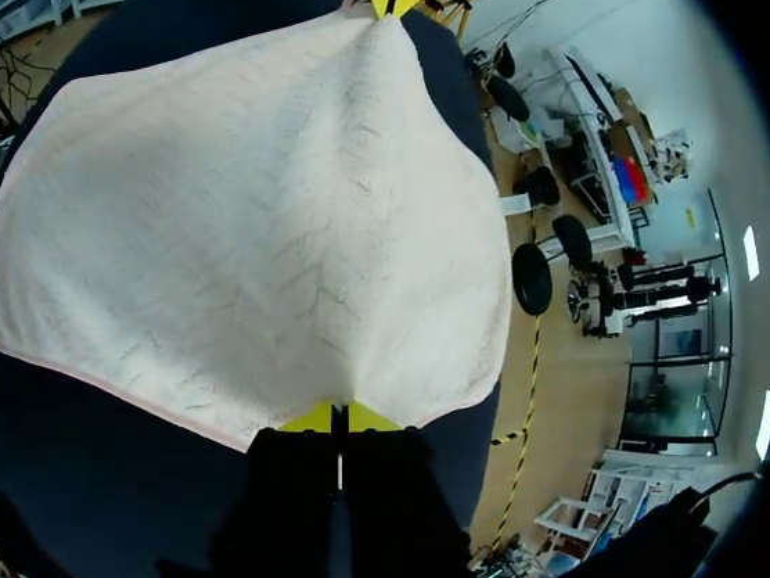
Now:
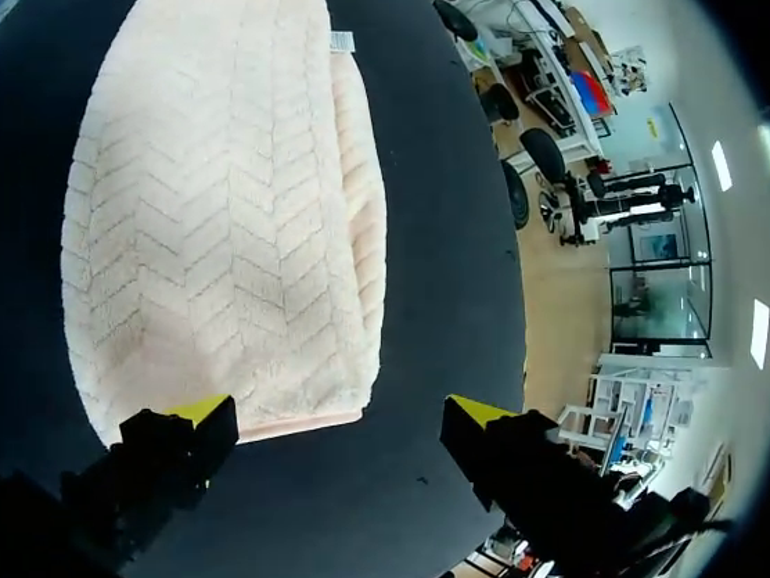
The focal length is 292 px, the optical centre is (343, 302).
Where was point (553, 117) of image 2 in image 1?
[595, 204]
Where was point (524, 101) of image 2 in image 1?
[569, 186]
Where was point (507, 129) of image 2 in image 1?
[547, 213]
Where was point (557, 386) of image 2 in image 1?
[554, 478]
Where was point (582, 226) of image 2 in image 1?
[606, 318]
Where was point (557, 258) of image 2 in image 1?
[577, 349]
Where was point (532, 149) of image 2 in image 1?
[563, 236]
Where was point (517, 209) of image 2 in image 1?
[540, 297]
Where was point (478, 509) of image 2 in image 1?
hidden
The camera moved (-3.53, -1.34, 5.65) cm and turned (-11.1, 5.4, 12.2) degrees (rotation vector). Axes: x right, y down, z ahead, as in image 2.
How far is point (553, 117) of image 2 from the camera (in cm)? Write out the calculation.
Match in image 1: (595, 204)
Lens distortion: too large to triangulate
Estimated depth ≈ 198.9 cm
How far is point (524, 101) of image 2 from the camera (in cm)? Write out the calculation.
Match in image 1: (569, 186)
Lens distortion: too large to triangulate
Estimated depth ≈ 186.9 cm
